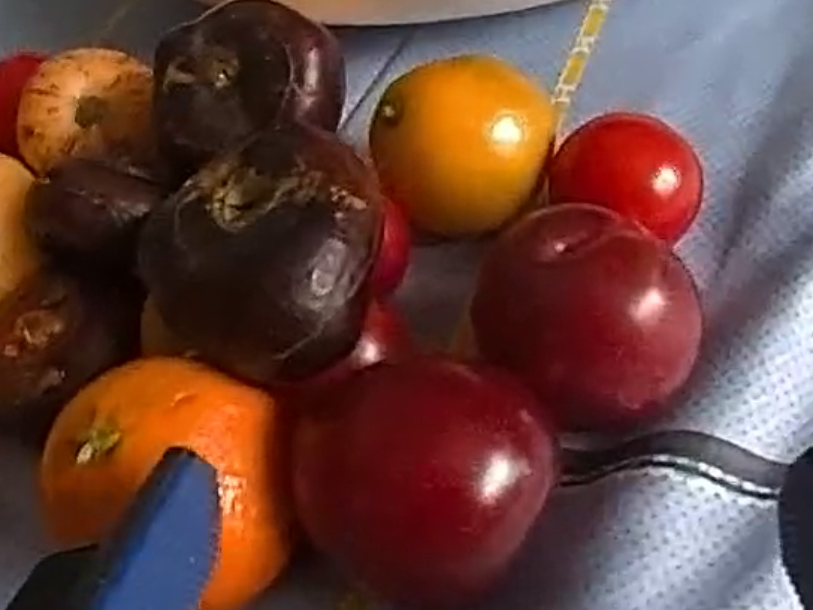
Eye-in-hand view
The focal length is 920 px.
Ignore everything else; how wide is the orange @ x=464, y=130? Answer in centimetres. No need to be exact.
4 cm
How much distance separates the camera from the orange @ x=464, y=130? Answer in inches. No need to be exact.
7 in
